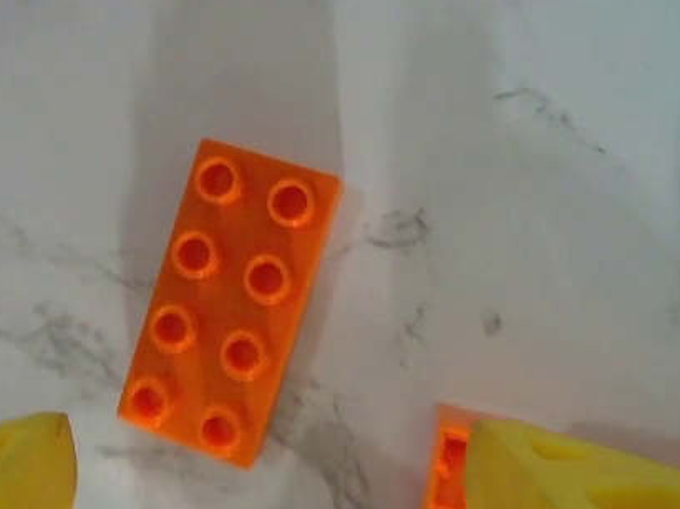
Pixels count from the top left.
Q1. Estimate the distance between the camera and the loose orange lego at pixel <229, 302>.
A1. 5.3 in

Q2. If I wanted my jaws lined up with the loose orange lego at pixel <229, 302>, how far would I slide sideways?
A2. left 0.3 in

